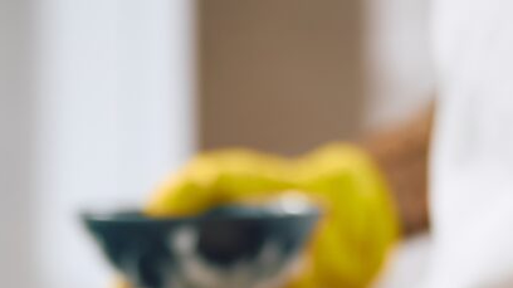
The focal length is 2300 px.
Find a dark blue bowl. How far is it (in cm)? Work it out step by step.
Pixel: (210, 252)
Edges: (107, 254), (304, 249)
Apparent span = √((304 - 107)² + (254 - 249)²) = 197 px
Physical span ≈ 13.3 cm
Distance from the camera = focal length · physical span / apparent span = 2300 · 13.3 / 197 = 155.3 cm
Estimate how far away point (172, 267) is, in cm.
154.5
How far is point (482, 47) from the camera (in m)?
1.52
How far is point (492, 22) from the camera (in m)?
1.50
